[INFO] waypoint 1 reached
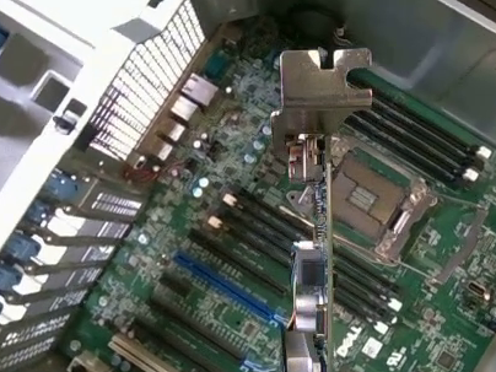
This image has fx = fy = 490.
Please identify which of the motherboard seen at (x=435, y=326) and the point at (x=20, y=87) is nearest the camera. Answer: The motherboard seen at (x=435, y=326)
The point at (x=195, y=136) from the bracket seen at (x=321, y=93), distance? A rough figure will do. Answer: Roughly 11 in
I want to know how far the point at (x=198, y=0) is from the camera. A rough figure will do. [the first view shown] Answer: Roughly 12 in
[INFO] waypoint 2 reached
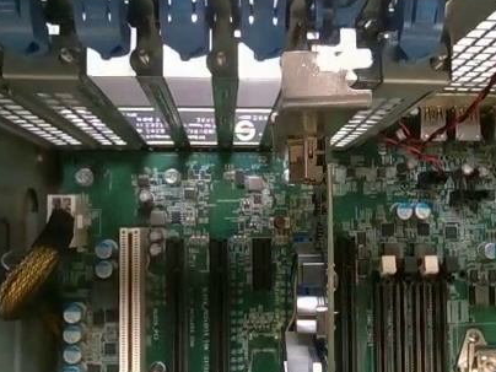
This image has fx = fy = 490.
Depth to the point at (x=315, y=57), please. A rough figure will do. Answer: Roughly 5 in
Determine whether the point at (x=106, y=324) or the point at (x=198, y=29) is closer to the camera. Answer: The point at (x=198, y=29)
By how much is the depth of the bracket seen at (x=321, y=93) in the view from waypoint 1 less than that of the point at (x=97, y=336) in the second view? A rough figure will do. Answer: 4 in
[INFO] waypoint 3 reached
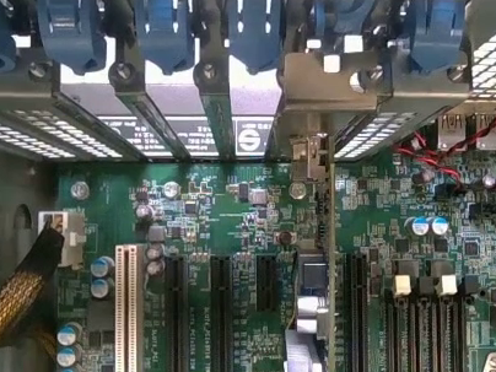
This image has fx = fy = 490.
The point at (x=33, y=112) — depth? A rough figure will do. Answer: Roughly 5 in
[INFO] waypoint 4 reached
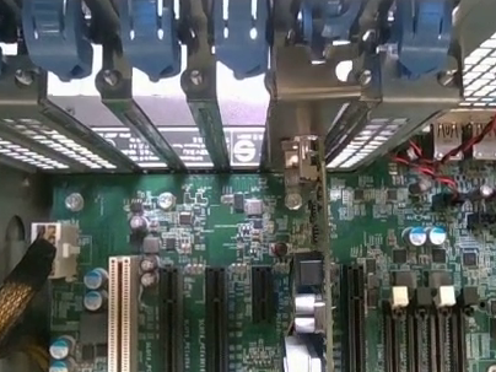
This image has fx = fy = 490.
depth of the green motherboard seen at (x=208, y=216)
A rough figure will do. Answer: Roughly 9 in
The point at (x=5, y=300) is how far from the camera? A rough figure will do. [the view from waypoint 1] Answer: Roughly 11 in
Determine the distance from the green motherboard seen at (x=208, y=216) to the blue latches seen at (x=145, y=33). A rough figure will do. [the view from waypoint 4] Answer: Roughly 5 in
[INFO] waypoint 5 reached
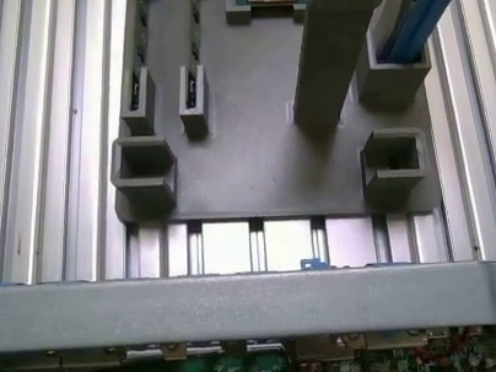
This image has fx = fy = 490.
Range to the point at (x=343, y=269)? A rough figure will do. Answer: Roughly 5 in
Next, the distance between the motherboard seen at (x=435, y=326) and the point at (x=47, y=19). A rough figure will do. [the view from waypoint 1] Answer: Roughly 17 in
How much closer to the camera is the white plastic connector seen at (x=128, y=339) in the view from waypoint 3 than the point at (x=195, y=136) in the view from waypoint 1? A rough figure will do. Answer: 7 in
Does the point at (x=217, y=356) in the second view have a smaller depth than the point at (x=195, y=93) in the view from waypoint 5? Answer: Yes
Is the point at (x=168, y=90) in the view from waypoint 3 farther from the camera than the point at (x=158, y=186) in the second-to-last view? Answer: No
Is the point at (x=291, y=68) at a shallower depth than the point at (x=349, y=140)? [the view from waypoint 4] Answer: Yes
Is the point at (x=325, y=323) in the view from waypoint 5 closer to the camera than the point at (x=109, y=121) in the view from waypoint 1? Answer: Yes
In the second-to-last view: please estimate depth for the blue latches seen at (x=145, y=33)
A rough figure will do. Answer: Roughly 4 in
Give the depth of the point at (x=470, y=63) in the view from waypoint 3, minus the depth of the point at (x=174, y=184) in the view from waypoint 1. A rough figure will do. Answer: -11 in
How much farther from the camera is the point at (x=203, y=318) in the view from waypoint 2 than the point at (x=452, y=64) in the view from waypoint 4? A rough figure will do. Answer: 4 in
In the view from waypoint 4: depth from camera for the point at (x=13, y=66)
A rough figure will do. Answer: Roughly 5 in
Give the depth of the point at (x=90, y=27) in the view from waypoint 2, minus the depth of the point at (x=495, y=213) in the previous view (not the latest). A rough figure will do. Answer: -4 in
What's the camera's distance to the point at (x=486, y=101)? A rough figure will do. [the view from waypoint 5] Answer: Roughly 13 in
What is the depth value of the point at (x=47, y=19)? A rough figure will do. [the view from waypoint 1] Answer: Roughly 18 in
